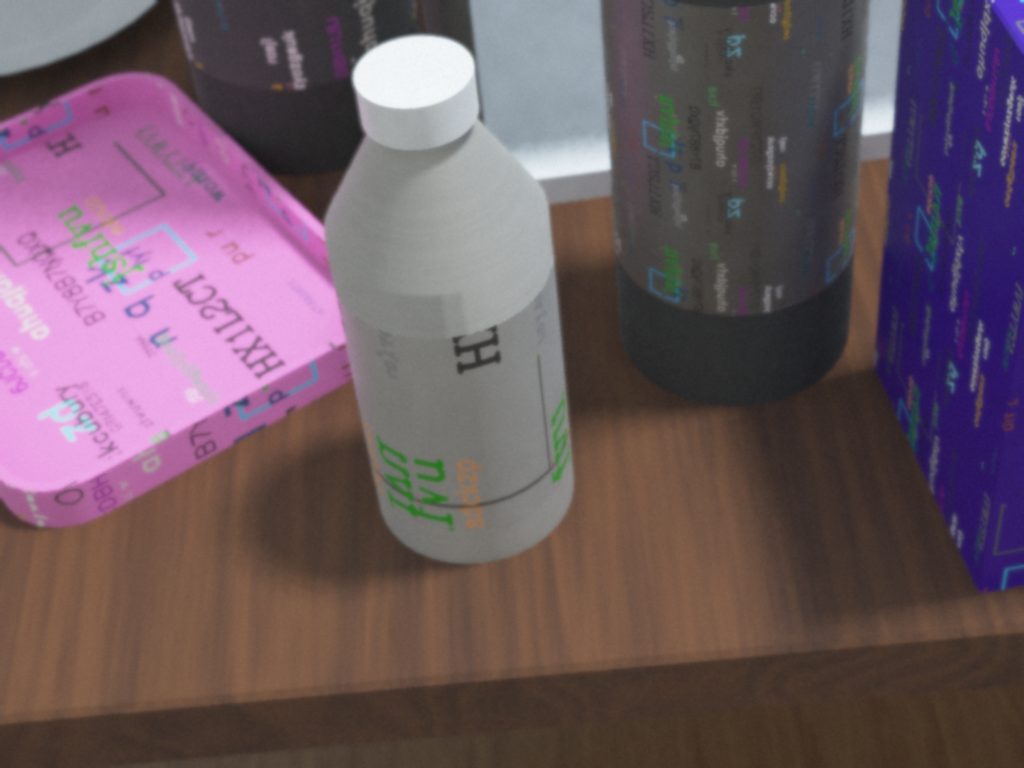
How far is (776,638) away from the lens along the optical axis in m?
0.51

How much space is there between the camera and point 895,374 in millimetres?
561

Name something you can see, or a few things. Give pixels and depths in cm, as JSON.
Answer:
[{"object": "bottle", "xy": [450, 313], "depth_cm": 47.0}]

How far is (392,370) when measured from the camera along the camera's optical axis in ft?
1.61

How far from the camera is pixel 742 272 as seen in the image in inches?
21.17

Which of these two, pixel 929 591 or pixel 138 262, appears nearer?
pixel 929 591

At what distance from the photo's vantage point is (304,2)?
628mm

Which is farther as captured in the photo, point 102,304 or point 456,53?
point 102,304

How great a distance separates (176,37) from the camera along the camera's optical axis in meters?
0.75

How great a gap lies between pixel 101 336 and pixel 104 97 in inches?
5.10

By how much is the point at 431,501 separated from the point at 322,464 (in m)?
0.06

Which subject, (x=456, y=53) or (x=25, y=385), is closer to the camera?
(x=456, y=53)

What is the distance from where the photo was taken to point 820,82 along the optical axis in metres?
0.50

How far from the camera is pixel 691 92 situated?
0.49 metres

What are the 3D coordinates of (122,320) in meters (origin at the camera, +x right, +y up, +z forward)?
(-0.135, 0.022, 0.628)

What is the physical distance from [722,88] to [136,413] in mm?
227

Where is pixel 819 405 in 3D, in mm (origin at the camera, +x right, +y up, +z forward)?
(98, -7, 576)

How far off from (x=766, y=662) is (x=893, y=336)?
111 mm
